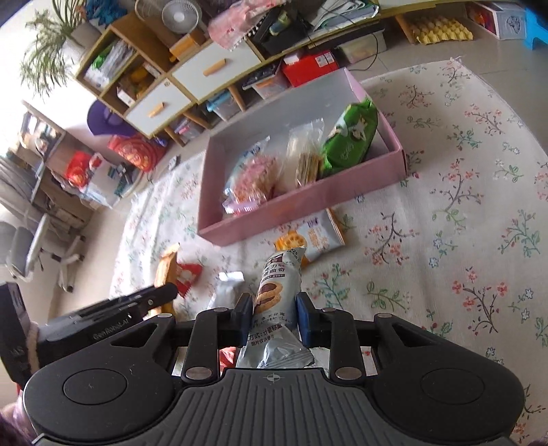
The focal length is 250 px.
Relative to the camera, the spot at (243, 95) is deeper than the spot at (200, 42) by 29.9 cm.
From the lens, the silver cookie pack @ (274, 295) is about 12.8 cm away.
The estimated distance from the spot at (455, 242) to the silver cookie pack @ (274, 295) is 17.4 cm.
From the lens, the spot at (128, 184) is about 155.2 cm away.
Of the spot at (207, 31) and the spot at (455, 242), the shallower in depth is the spot at (455, 242).
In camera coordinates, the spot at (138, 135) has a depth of 130.7 cm.
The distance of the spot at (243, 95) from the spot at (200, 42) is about 36.1 cm.
